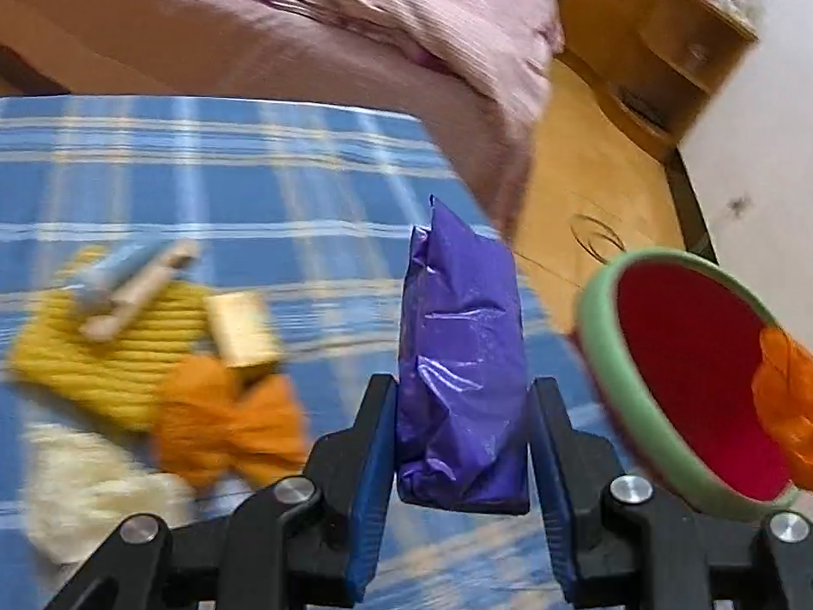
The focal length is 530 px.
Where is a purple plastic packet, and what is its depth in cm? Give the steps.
Pixel: (462, 374)
Edges: (398, 355), (526, 356)
Size in pixels = sqrt((526 - 398)^2 + (356 - 355)^2) = 128 px
Actual size: about 2.9 cm
Distance = focal length * actual size / size in pixels = 530 * 2.9 / 128 = 12.0 cm
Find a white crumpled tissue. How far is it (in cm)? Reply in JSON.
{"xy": [81, 490], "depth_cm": 11.8}
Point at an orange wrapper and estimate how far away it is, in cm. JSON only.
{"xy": [227, 426], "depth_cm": 18.6}
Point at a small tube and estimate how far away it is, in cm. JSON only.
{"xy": [139, 286], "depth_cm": 20.3}
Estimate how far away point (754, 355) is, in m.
0.44
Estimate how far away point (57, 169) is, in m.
0.24
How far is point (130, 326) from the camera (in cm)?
19.9
